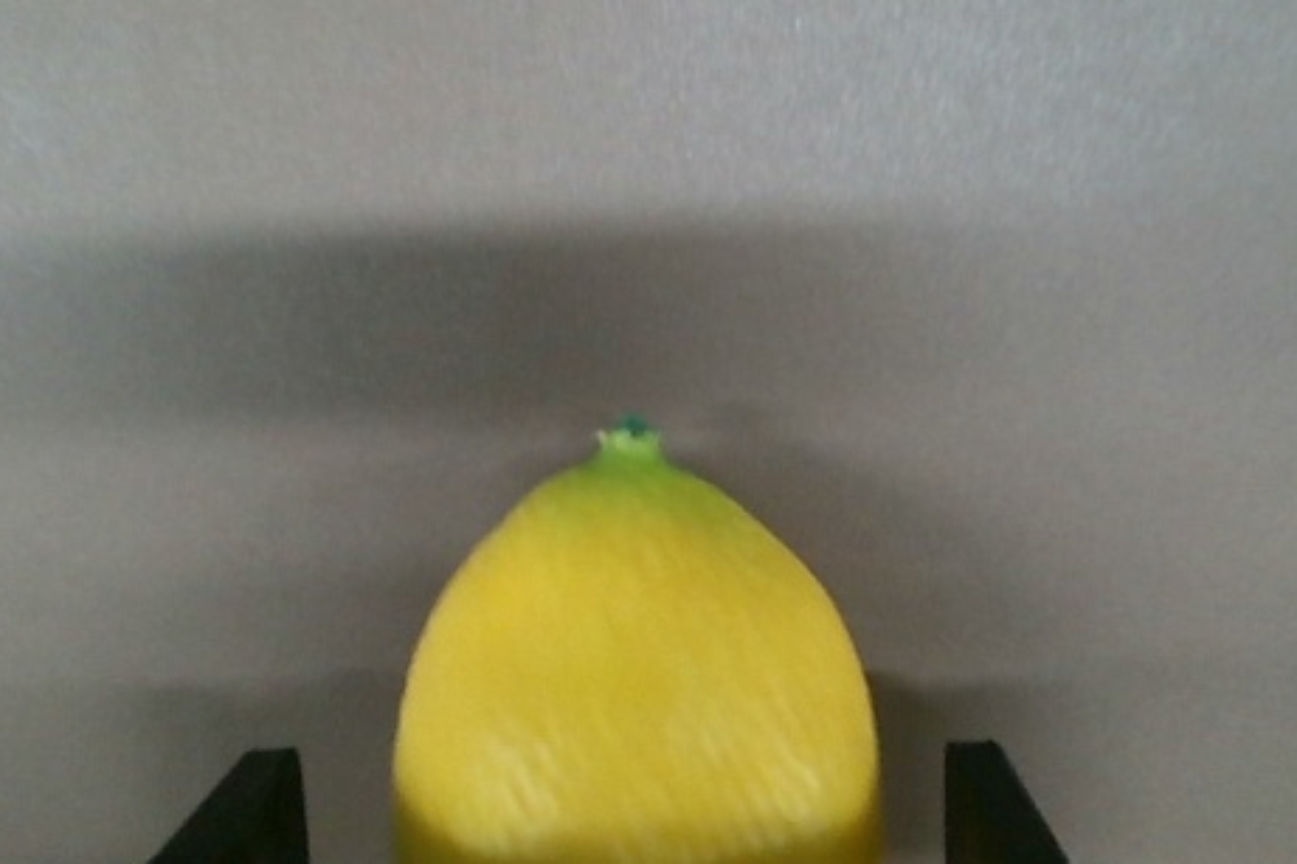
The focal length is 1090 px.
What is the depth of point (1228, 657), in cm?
15.7
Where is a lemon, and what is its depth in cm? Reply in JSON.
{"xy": [640, 755], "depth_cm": 12.0}
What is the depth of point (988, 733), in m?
0.160
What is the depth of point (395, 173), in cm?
15.1
